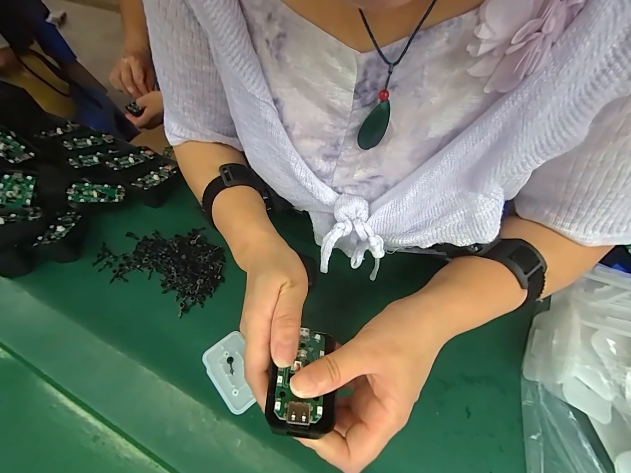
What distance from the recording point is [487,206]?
7.13 inches

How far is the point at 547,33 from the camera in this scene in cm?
12.4

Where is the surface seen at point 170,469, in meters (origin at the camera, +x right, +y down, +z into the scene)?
(-0.126, 0.203, 0.241)

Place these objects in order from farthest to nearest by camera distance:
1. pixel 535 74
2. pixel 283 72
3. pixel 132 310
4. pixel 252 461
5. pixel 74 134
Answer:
pixel 74 134
pixel 132 310
pixel 252 461
pixel 283 72
pixel 535 74

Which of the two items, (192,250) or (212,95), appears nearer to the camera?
(212,95)

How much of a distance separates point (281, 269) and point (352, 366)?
8.7cm

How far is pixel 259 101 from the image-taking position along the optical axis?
19.4cm

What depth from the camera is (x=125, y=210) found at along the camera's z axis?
373 millimetres

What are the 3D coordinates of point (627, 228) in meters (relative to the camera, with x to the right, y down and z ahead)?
(0.239, -0.006, 0.213)

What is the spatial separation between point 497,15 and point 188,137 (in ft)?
0.936

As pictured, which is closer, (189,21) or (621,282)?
(189,21)

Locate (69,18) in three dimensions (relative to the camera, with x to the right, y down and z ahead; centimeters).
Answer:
(-167.8, -149.3, 190.0)

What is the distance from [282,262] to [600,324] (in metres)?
0.291

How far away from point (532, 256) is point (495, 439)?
6.37 inches

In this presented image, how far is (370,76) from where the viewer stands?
0.166 metres

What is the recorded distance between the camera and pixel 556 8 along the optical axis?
0.120 m

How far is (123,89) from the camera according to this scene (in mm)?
654

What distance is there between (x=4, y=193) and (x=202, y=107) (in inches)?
11.40

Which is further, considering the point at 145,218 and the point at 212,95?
the point at 145,218

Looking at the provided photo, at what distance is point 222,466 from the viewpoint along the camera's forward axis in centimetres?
23.9

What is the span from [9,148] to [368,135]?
0.487 metres

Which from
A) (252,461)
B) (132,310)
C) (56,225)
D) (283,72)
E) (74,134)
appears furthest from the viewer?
(74,134)

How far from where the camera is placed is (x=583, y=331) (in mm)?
248
